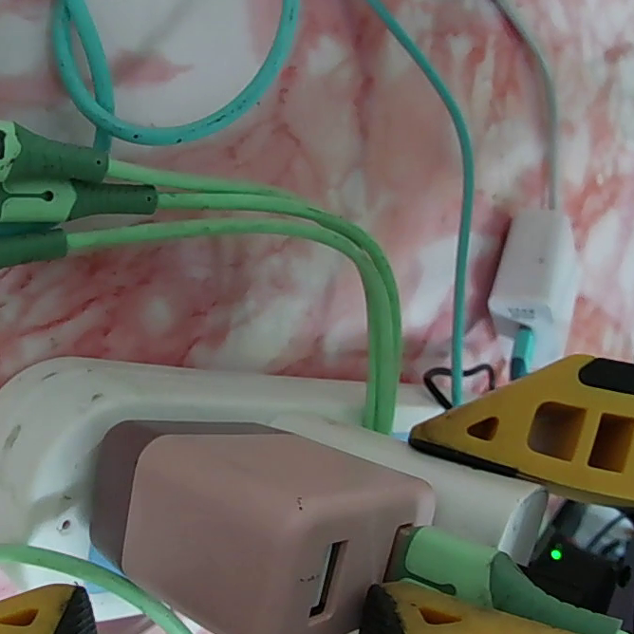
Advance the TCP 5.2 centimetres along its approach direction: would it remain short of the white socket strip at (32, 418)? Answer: No.
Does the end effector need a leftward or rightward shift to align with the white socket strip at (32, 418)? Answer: left
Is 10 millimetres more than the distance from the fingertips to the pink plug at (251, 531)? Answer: No.
